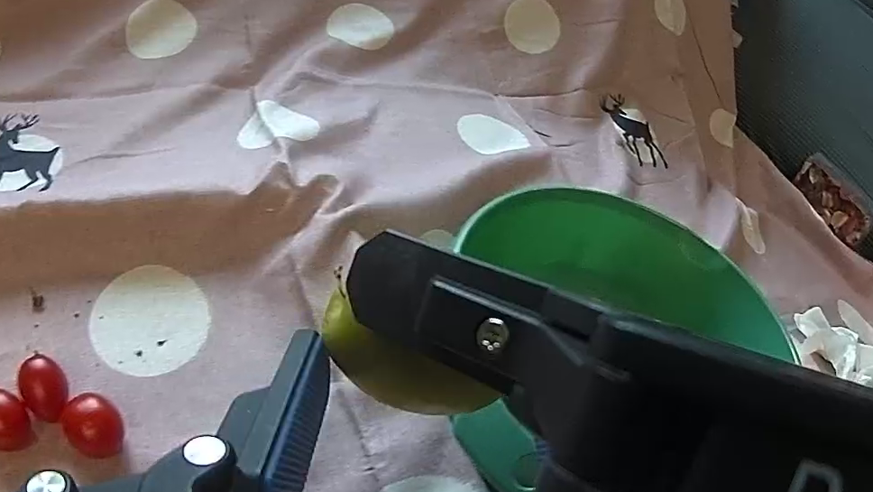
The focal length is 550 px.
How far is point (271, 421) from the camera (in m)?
0.088
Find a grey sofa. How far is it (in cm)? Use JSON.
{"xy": [847, 42], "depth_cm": 63.7}
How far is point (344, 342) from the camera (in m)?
0.110
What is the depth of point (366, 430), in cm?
22.7
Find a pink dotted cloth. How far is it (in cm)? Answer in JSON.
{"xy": [252, 88], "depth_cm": 43.8}
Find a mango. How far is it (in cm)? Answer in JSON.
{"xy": [405, 376], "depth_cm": 10.8}
